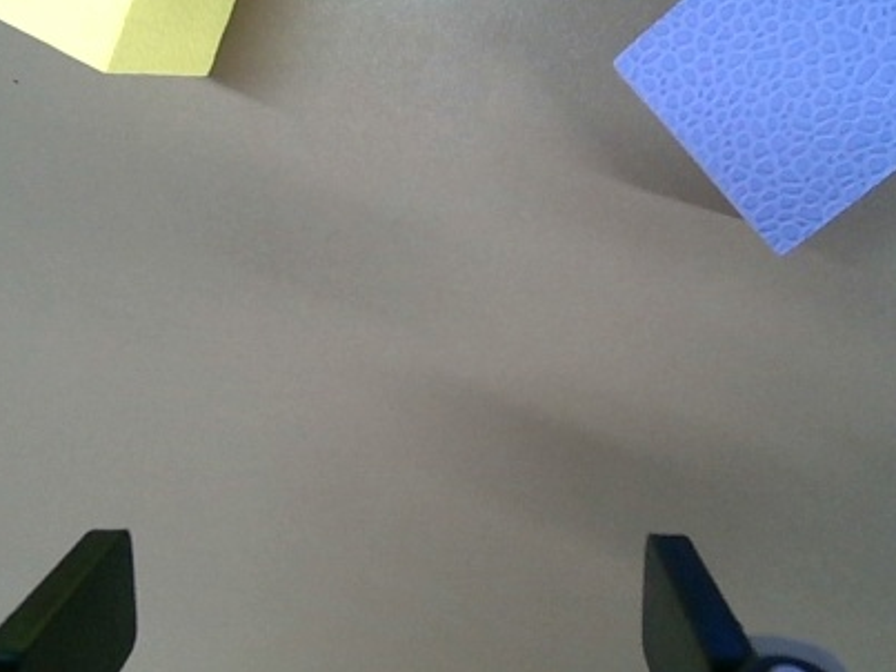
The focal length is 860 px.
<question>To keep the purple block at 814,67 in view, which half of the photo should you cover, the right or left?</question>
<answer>left</answer>
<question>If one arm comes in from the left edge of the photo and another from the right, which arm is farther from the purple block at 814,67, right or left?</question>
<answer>left</answer>
